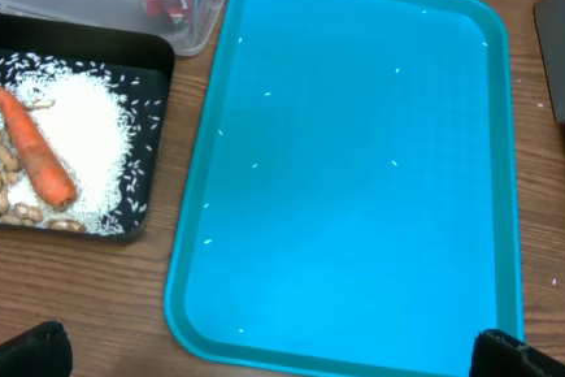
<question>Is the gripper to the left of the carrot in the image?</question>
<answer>No.</answer>
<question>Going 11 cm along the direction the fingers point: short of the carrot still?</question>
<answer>Yes.</answer>
